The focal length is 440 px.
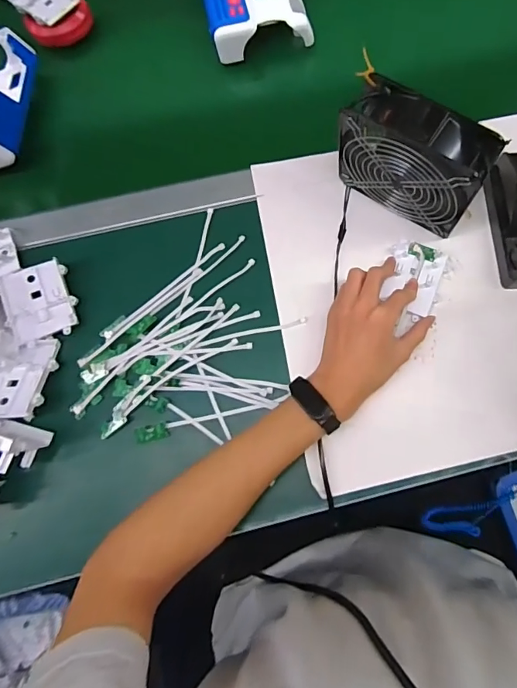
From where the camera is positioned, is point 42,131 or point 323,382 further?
point 42,131

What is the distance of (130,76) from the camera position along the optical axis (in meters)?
0.617

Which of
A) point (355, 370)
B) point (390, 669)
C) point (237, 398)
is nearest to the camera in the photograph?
point (390, 669)

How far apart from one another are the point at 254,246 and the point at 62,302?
0.215 meters

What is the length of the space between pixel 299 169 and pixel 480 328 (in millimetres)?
288

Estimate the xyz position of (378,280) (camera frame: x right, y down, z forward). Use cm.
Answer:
(12.4, -6.7, 44.0)

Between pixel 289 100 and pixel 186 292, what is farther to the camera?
pixel 289 100

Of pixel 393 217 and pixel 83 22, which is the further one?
pixel 83 22

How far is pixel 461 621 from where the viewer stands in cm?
35.9

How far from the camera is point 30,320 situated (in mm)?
525

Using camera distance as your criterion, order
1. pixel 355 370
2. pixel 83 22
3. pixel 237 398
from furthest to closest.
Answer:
pixel 83 22 → pixel 237 398 → pixel 355 370

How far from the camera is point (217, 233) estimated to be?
0.527 m

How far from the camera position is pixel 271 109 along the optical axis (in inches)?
25.35

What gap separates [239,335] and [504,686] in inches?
13.58

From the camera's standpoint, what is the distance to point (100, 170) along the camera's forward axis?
655 millimetres

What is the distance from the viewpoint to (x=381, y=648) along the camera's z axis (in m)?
0.337

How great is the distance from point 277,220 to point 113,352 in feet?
0.758

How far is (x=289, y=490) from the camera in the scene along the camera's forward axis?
47.5 centimetres

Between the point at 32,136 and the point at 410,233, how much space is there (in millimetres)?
521

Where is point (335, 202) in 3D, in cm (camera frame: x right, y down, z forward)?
(9.3, -17.3, 51.1)

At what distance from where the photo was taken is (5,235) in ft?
1.809

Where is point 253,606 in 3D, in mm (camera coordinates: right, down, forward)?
(2, 269, 550)

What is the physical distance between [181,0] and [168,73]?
10.4 cm
